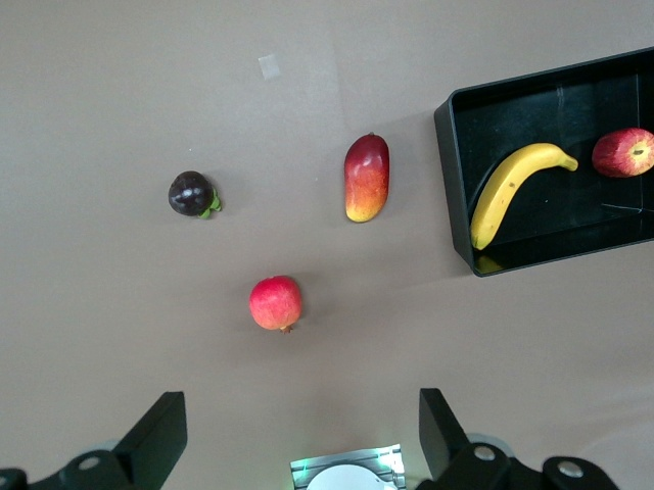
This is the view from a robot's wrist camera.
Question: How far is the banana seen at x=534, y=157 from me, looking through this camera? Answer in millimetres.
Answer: 555 mm

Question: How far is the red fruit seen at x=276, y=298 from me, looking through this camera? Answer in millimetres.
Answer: 562 mm

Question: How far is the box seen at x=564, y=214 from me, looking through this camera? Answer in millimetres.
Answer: 611 mm

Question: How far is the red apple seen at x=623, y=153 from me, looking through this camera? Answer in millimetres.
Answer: 534 mm

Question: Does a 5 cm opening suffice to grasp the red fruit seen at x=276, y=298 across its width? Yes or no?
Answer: no

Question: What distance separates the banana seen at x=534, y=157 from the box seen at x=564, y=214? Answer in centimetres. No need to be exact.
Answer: 12 cm

